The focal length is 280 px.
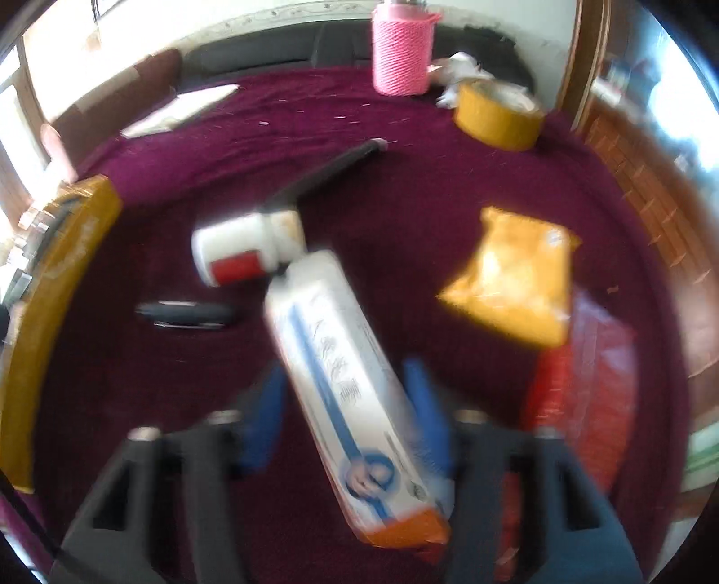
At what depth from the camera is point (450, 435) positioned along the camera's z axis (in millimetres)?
70

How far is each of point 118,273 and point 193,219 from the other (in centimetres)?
8.6

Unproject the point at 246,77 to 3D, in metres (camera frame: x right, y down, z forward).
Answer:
(-0.232, -0.494, 0.450)

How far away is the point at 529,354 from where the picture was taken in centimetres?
15.0

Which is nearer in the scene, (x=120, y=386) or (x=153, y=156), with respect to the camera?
(x=120, y=386)

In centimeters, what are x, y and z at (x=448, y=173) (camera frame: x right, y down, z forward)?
(9.9, -12.4, 24.7)

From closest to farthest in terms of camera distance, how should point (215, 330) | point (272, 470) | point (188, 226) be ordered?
point (272, 470) → point (215, 330) → point (188, 226)

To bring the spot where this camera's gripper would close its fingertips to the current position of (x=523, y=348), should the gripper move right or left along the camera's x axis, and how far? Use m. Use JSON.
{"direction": "right", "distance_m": 0.111}

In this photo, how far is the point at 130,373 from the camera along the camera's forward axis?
141 mm

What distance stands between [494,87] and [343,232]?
13.28 inches

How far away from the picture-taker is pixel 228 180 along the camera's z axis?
241mm

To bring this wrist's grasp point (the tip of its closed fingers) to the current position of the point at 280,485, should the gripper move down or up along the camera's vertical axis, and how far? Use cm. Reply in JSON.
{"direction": "down", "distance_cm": 6.3}

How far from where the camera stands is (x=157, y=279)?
179 millimetres

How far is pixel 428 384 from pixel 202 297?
0.509ft

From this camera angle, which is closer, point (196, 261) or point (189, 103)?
point (196, 261)

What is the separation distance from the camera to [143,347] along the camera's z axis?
152mm

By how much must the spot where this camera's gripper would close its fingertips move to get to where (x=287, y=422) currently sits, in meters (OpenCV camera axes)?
(-0.034, 0.031, 0.009)

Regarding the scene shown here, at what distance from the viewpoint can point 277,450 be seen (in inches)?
5.11

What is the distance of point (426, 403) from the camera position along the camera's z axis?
8.7 centimetres

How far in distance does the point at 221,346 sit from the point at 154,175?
25.2cm

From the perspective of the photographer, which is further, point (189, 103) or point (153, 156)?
point (189, 103)

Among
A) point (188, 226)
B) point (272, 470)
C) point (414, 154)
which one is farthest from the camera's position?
point (414, 154)

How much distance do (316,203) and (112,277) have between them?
192 millimetres

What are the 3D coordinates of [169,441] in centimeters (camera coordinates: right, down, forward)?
(-5.3, 4.3, 6.2)

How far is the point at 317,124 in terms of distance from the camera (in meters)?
0.308

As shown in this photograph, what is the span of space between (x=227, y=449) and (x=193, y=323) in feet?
0.367

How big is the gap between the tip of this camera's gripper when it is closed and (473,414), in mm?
65
